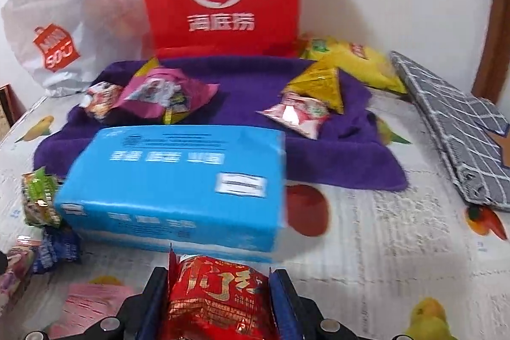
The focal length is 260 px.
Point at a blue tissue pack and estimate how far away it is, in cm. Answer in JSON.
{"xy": [199, 189], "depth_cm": 14.8}
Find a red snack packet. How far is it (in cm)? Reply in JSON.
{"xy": [218, 302], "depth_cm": 9.5}
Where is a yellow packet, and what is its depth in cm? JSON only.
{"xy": [319, 81], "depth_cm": 25.5}
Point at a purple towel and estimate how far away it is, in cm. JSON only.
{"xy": [347, 156], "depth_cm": 19.9}
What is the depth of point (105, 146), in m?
0.179
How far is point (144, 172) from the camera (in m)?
0.159
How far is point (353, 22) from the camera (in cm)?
34.4
